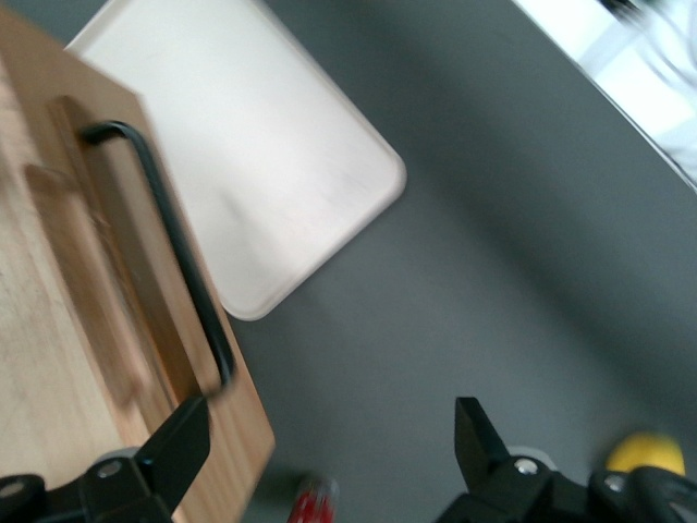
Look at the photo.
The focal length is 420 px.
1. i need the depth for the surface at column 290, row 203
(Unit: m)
Approximately 0.500 meters.
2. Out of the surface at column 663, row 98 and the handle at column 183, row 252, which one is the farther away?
The surface at column 663, row 98.
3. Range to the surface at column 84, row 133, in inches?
Approximately 8.3 inches.
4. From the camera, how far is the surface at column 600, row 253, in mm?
Approximately 485 millimeters.
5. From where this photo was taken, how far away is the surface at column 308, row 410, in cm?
Approximately 51.7 centimeters.
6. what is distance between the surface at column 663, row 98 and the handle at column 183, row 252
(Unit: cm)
Approximately 56.5 centimeters.
